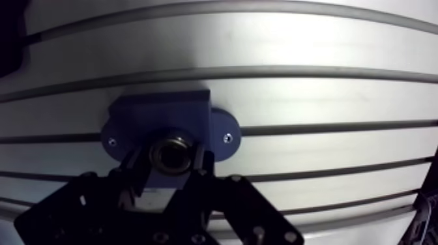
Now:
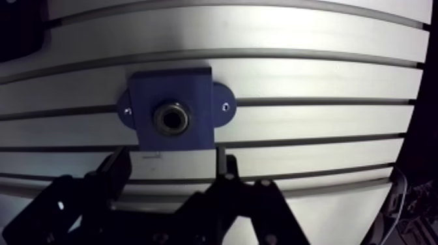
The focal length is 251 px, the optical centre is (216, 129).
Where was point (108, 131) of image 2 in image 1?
[97, 161]
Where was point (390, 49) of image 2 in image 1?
[422, 64]
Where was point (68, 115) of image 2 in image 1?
[54, 142]
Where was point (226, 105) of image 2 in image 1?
[228, 136]
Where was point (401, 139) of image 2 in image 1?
[428, 164]
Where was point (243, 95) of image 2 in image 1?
[250, 123]
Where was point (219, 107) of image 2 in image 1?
[220, 138]
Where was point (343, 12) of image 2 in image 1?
[370, 19]
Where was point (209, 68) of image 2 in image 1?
[207, 91]
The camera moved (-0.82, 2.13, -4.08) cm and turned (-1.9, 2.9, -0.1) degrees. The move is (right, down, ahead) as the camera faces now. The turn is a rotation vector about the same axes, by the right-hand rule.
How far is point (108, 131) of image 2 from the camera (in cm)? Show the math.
Same point in image 1: (97, 161)
Lens distortion: too large to triangulate
Depth ≈ 25.9 cm
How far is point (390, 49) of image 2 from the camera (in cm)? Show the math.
Same point in image 1: (422, 64)
Lens distortion: too large to triangulate
Depth ≈ 21.8 cm
